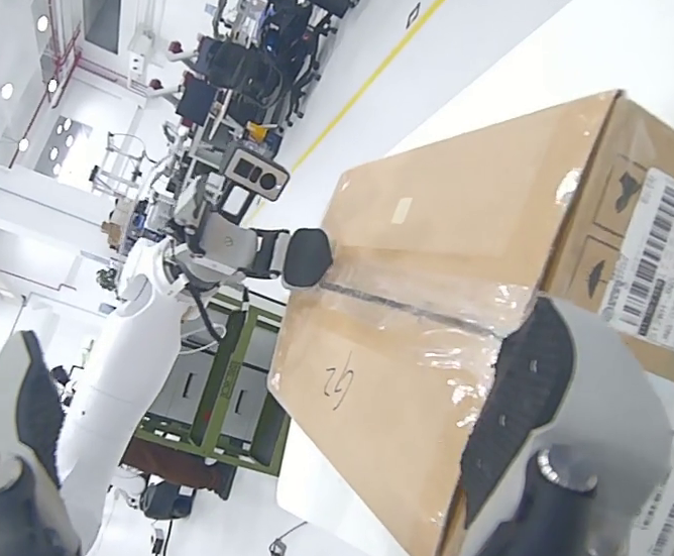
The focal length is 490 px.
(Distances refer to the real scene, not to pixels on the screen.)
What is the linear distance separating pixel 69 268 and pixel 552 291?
6.220 metres

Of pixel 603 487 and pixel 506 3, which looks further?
pixel 506 3

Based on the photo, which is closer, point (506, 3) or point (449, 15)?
point (506, 3)

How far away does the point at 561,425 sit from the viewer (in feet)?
0.249

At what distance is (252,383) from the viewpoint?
2153 millimetres

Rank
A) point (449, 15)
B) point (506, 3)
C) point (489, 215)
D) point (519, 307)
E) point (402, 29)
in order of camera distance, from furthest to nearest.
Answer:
1. point (402, 29)
2. point (449, 15)
3. point (506, 3)
4. point (489, 215)
5. point (519, 307)

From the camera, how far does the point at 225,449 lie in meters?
2.091

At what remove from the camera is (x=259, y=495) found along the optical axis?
7.459 ft

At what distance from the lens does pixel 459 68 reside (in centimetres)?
215.2

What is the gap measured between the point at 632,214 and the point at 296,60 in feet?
15.869

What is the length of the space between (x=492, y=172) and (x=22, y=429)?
25.7 cm

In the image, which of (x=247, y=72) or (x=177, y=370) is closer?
(x=177, y=370)

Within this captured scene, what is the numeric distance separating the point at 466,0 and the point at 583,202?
2.473m

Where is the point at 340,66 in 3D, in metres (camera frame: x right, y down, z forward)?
(-0.007, -1.680, 3.884)

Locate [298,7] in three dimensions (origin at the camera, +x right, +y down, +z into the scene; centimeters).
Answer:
(-38.1, -245.1, 439.2)

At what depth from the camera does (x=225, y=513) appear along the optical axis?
2562mm

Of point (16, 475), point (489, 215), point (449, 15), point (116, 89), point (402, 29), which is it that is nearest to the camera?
point (16, 475)

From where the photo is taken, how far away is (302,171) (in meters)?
3.862

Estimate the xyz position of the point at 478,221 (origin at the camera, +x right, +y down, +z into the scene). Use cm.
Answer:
(7.4, -3.1, 27.2)

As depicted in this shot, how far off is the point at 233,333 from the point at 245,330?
0.077m

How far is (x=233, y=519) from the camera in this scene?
2.435m

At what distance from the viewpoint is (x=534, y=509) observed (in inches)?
2.67
